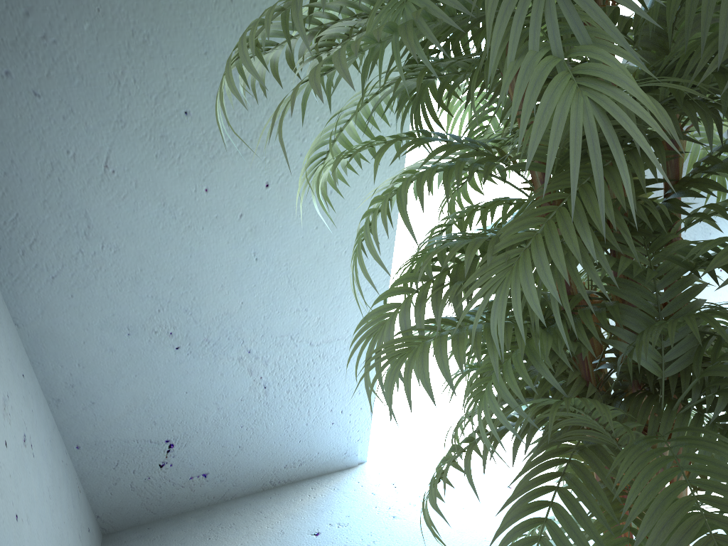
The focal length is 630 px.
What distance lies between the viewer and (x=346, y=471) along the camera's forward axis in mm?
2765

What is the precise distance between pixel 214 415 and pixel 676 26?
193 centimetres

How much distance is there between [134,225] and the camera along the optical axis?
1653mm

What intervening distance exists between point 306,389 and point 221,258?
0.74 metres

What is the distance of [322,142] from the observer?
1101 mm

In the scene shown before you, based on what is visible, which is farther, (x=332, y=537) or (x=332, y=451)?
(x=332, y=451)

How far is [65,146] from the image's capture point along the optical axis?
146cm

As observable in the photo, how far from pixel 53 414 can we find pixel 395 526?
121 centimetres

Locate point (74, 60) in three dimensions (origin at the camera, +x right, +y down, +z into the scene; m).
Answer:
(-0.62, -0.45, 1.35)

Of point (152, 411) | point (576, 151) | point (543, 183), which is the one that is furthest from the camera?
point (152, 411)

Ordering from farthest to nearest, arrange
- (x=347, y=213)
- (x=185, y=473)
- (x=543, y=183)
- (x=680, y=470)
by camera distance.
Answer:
(x=185, y=473)
(x=347, y=213)
(x=543, y=183)
(x=680, y=470)

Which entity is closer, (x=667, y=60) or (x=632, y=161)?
(x=667, y=60)

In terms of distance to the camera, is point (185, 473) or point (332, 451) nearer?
point (185, 473)

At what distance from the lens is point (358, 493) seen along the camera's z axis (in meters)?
2.54

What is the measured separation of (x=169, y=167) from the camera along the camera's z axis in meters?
1.58

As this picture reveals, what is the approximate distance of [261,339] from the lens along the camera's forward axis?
2094mm

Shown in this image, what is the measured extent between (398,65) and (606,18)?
258mm

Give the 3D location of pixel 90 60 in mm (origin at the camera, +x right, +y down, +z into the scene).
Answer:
(-589, -457, 1358)

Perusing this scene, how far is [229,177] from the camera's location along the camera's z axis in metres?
1.66

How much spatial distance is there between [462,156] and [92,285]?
1.24m

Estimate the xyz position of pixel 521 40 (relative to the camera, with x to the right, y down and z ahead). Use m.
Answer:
(0.15, -0.23, 0.62)

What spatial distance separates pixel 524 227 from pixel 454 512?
178 cm

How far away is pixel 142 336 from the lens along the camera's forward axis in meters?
1.91
